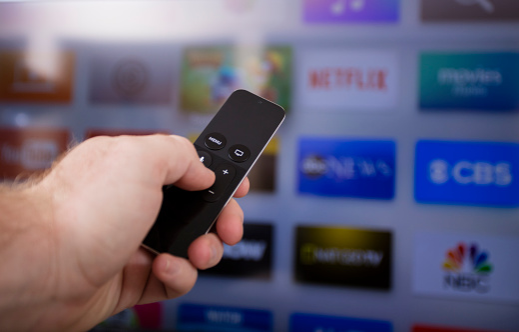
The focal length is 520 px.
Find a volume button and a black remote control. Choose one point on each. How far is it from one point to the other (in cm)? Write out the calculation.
Volume button: pixel (220, 182), depth: about 30.6 cm
Black remote control: pixel (227, 164), depth: about 31.2 cm
Gap in the image plane: about 1.1 cm
Depth gap = 31.2 - 30.6 = 0.6 cm
Total distance = sqrt(gap in the image plane^2 + depth gap^2) = sqrt(1.1^2 + 0.6^2) = 1.3 cm
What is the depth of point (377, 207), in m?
0.445
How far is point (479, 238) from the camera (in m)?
0.430
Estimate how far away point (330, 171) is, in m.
0.453
